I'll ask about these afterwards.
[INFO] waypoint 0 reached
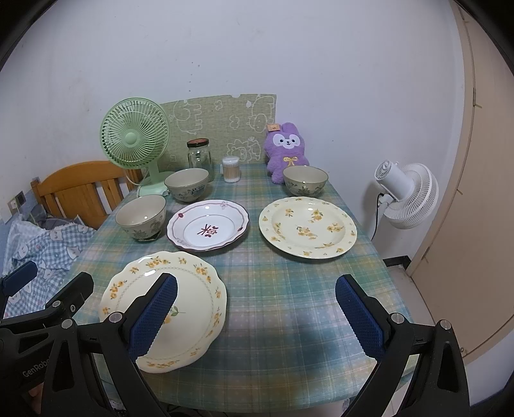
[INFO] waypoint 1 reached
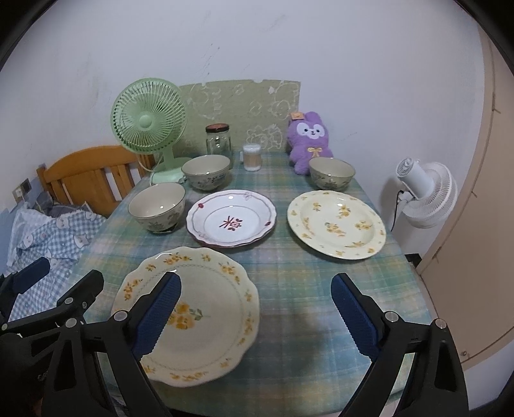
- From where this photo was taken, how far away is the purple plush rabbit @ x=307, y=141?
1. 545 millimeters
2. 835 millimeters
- 1.
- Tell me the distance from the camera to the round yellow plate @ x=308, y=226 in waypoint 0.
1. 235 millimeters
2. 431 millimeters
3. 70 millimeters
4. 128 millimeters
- 2.
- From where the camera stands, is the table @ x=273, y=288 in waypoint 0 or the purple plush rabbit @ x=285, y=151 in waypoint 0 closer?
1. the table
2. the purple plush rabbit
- 1.
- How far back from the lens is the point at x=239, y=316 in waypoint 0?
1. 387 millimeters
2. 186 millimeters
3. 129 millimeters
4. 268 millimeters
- 4.
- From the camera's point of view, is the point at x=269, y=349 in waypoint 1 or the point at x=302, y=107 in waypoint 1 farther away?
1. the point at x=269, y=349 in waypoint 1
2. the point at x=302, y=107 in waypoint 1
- 2.
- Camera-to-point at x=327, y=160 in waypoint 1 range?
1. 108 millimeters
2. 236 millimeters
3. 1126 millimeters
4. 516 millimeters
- 4.
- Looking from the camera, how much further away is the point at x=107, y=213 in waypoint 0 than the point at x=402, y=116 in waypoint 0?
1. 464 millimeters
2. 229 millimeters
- 2.
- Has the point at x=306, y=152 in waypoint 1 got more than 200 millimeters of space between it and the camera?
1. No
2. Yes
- 2.
